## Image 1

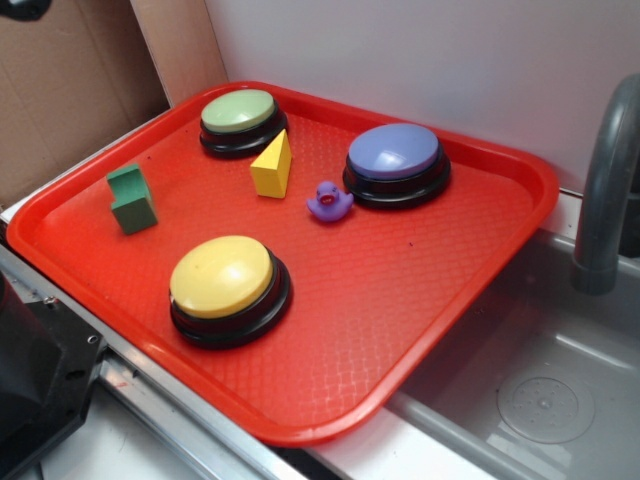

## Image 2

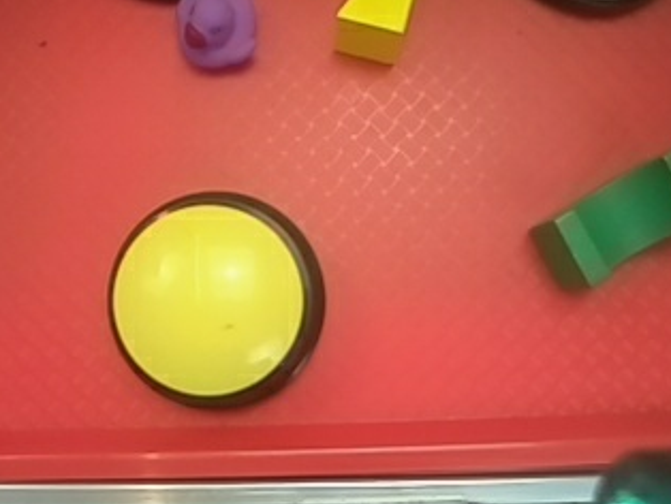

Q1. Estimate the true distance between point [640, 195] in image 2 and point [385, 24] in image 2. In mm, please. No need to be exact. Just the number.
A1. 121

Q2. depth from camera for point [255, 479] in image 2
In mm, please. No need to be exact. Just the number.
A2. 275

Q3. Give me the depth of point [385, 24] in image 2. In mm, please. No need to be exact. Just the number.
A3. 271

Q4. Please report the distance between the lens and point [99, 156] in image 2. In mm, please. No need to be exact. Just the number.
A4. 294

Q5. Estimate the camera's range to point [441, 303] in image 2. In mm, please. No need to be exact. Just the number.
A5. 292

